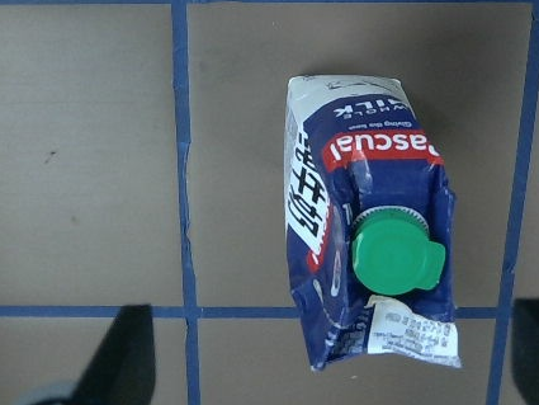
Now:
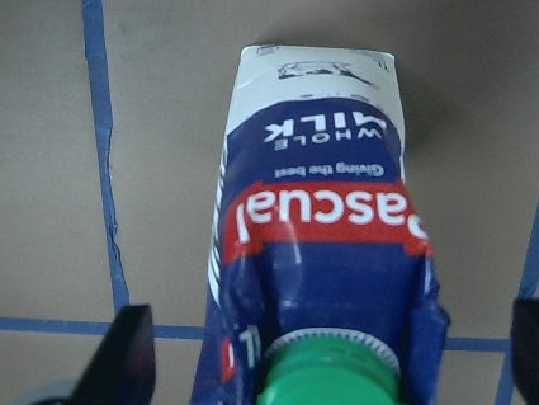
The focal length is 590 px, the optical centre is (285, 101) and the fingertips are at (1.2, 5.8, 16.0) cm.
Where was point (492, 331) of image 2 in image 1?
[485, 300]
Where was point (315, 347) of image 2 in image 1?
[382, 213]
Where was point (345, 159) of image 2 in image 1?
[389, 119]
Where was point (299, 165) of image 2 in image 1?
[363, 123]
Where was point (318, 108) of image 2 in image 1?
[365, 99]
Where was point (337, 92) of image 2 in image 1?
[374, 91]
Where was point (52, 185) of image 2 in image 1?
[141, 190]
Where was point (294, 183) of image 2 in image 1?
[362, 131]
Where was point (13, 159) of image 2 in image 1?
[110, 170]
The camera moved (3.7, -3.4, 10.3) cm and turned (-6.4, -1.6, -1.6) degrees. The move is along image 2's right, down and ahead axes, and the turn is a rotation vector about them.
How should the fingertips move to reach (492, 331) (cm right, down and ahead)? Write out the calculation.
Same point in image 1: (485, 300)
Lens distortion: small
With the camera's turn undone = (485, 300) rotated by (6.4, 1.6, 1.6) degrees = (492, 236)
Disparity in y = 236 − 331 = -95 px
Pixels from centre = 236 − 101 = 135 px
Depth = (focal length × move down − pixels from centre × move ahead) ÷ disparity = (590 × (-3.4) − 135 × 10.3) ÷ (-95) = (-2006 − 1390.5) ÷ (-95) = -3396.5 ÷ (-95) = 35.8 cm
Right of the camera = (x − centre x) × depth ÷ focal length = (492 − 285) × 35.8 ÷ 590 = 12.6 cm
Down from the camera = (y − centre y) × depth ÷ focal length = (331 − 101) × 35.8 ÷ 590 = 14.0 cm
From the fingertips = (right, down, depth) − fingertips = (12.6, 14.0, 35.8) − (1.2, 5.8, 16.0) = (11.4, 8.2, 19.8) cm
Would closing now pinch that exact spot? no
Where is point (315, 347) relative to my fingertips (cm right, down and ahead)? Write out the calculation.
Same point in image 1: (382, 213)
Lens distortion: small
With the camera's turn undone = (382, 213) rotated by (6.4, 1.6, 1.6) degrees = (395, 149)
Disparity in y = 149 − 347 = -198 px
Pixels from centre = 149 − 101 = 48 px
Depth = (focal length × move down − pixels from centre × move ahead) ÷ disparity = (590 × (-3.4) − 48 × 10.3) ÷ (-198) = (-2006 − 494.4) ÷ (-198) = -2500.4 ÷ (-198) = 12.6 cm
Right of the camera = (x − centre x) × depth ÷ focal length = (315 − 285) × 12.6 ÷ 590 = 0.6 cm
Down from the camera = (y − centre y) × depth ÷ focal length = (347 − 101) × 12.6 ÷ 590 = 5.3 cm
From the fingertips = (right, down, depth) − fingertips = (0.6, 5.3, 12.6) − (1.2, 5.8, 16.0) = (-0.6, -0.5, -3.4) cm
Would closing now pinch that exact spot? maybe
